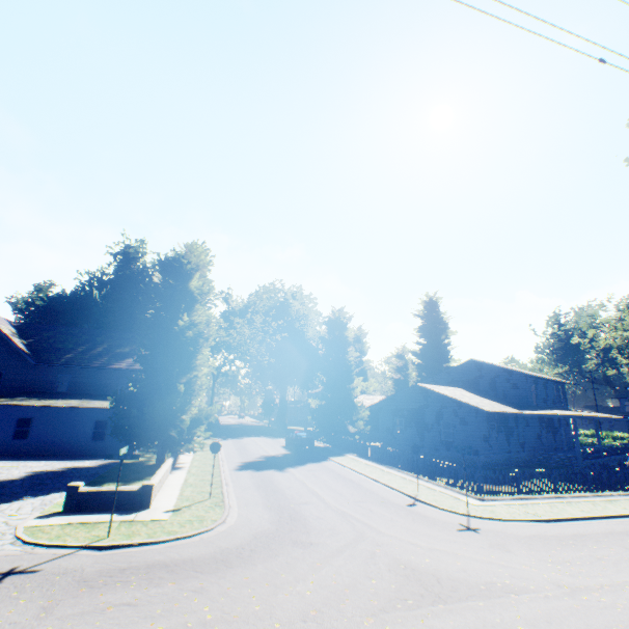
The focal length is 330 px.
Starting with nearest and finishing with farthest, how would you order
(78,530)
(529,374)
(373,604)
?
(373,604) → (78,530) → (529,374)

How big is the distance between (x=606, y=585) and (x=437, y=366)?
50.4 meters

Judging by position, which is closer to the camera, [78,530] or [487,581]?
[487,581]

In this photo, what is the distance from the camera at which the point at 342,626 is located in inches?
250

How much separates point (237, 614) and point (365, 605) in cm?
269

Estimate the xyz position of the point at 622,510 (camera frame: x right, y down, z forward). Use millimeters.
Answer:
(14109, 9006, 15248)

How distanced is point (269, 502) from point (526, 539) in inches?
382

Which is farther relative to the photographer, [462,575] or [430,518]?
[430,518]

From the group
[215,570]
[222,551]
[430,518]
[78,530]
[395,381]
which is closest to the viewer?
[215,570]

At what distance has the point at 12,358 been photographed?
1144 inches

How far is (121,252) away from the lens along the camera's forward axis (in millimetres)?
50589

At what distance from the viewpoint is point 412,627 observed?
6417mm

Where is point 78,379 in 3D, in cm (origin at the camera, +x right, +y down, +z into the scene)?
(-2143, 596, 3006)

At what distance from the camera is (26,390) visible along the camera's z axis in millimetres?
28752

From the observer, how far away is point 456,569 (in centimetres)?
890

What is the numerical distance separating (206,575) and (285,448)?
26.6m

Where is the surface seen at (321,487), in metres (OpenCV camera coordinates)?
(0.36, 9.24, 17.65)

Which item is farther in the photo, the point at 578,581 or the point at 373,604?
the point at 578,581

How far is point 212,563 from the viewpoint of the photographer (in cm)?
864

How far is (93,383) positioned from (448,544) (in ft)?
103

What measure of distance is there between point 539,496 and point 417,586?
13385 mm

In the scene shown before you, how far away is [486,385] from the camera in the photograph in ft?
118

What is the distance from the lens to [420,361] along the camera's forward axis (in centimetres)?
6113
